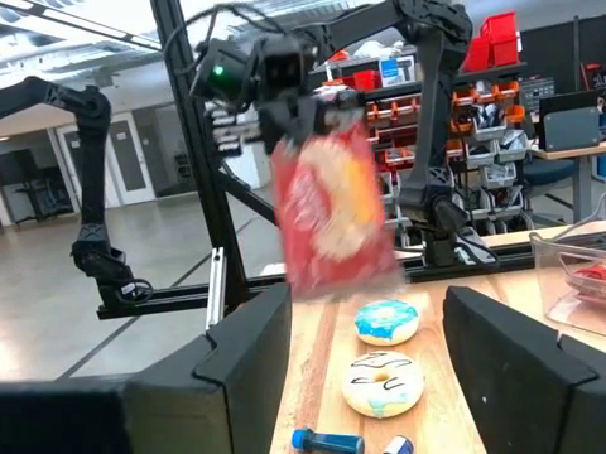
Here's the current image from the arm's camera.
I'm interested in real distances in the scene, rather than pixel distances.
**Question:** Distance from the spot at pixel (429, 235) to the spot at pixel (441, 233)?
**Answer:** ~1.9 cm

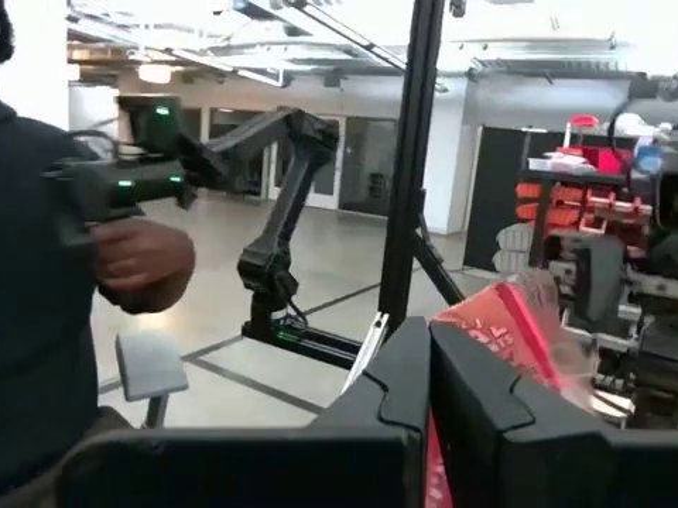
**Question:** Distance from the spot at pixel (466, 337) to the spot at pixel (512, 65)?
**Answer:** ~513.7 cm

